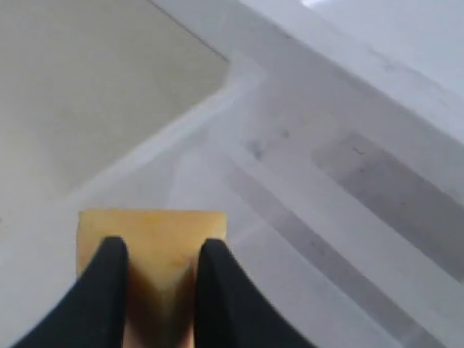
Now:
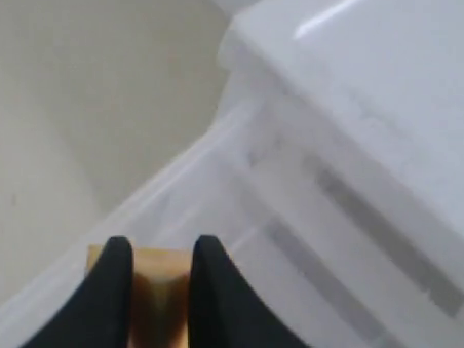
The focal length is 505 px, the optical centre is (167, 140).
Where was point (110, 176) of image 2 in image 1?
[108, 202]
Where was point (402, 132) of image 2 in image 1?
[430, 84]
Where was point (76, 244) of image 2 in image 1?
[69, 273]
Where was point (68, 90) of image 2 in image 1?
[66, 117]
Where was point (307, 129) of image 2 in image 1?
[321, 87]
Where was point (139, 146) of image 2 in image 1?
[139, 172]
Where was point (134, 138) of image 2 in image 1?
[135, 164]
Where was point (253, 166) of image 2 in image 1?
[260, 159]
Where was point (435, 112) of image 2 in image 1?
out of view
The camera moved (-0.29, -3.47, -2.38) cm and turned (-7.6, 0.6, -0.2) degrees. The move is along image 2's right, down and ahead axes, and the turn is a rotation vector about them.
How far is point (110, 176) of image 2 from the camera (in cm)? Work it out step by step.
Same point in image 1: (108, 202)
Lens distortion: small
With the camera's turn undone = (108, 202) rotated by (7.6, -0.6, 0.2) degrees = (103, 135)
Parallax in y = 135 - 176 = -41 px
Pixels from centre = 135 - 140 = -5 px
Depth = (focal length * move down - pixels from centre * move ahead) / parallax = (505 * (-3.47) - (-5) * (-2.38)) / (-41) = (-1752.35 - 11.9) / (-41) = -1764.25 / (-41) = 43.0 cm
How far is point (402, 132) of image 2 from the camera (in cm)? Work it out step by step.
Same point in image 1: (430, 84)
Lens distortion: small
With the camera's turn undone = (430, 84) rotated by (7.6, -0.6, 0.2) degrees = (430, 16)
Parallax in y = 16 - 132 = -116 px
Pixels from centre = 16 - 140 = -124 px
Depth = (focal length * move down - pixels from centre * move ahead) / parallax = (505 * (-3.47) - (-124) * (-2.38)) / (-116) = (-1752.35 - 295.12) / (-116) = -2047.47 / (-116) = 17.7 cm
